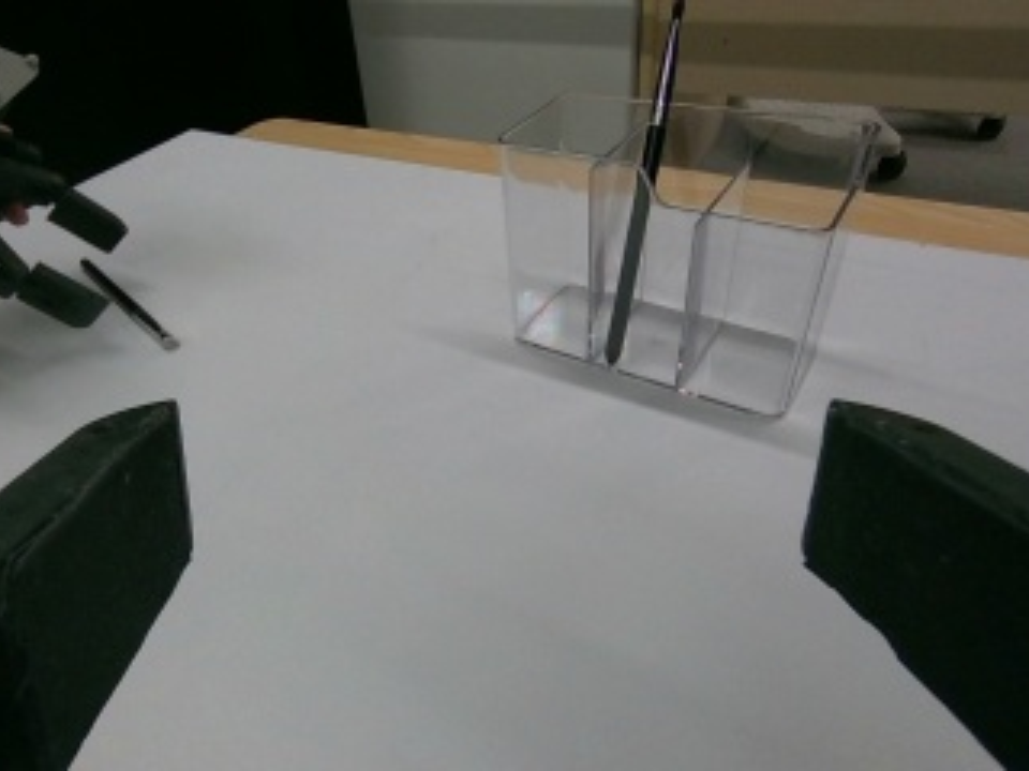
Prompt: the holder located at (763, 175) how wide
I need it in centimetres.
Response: 12.4 cm.

